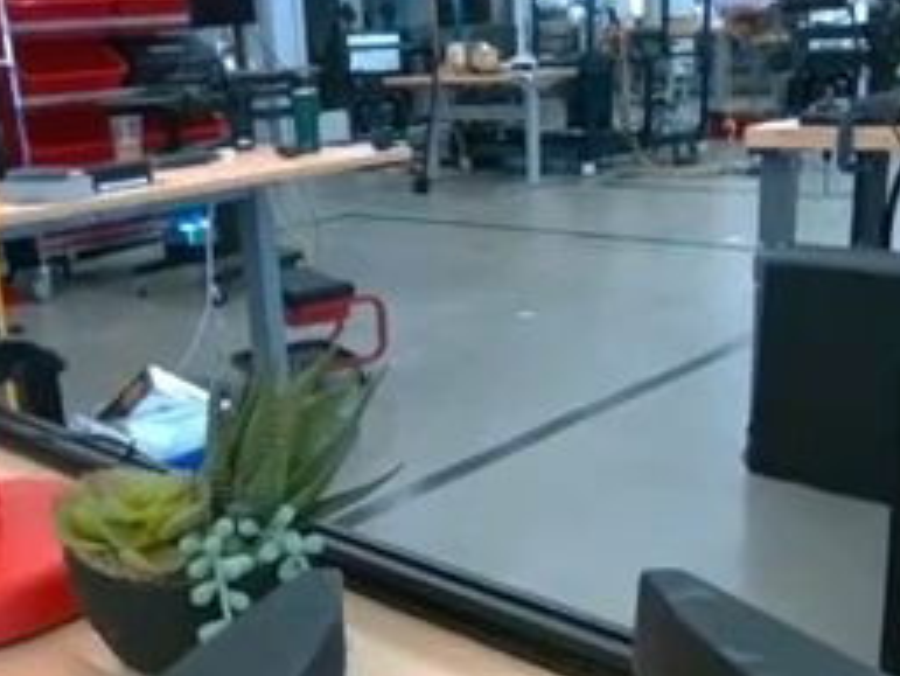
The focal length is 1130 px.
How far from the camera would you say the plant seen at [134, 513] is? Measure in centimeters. 43.7 cm
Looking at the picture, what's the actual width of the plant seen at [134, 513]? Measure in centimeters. 5.7 cm
